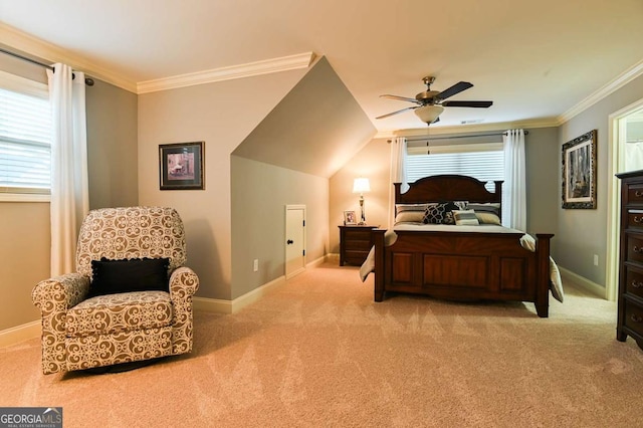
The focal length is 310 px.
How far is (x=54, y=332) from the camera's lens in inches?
71.4

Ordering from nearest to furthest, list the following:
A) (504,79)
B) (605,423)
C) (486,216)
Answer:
(605,423), (504,79), (486,216)

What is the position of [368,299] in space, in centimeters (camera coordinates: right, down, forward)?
(52, 95, 340)

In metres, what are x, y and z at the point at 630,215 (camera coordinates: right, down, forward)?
(2.24, 0.01, 2.22)

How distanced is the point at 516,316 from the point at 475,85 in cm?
247

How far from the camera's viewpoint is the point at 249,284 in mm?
3322

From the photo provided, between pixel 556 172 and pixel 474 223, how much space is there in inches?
73.8

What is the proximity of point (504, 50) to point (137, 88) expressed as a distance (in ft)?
11.9

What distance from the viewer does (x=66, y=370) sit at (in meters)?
1.84

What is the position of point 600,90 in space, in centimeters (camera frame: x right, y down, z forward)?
(314, -139, 345)

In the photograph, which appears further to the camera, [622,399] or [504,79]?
[504,79]

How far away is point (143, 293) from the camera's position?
2.10 meters

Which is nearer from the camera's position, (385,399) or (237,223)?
(385,399)

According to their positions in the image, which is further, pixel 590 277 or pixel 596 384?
pixel 590 277

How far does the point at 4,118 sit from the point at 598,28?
4522 mm

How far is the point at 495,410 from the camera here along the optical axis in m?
1.56

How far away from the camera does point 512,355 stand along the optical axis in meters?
2.12

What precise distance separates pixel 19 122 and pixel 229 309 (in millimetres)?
2302

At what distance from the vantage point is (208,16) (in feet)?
7.02

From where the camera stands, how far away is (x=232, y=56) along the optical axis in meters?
2.75

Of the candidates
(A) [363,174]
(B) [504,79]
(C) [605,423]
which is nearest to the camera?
(C) [605,423]

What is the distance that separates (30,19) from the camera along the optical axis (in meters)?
2.17

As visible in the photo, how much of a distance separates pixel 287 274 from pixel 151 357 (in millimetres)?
2321
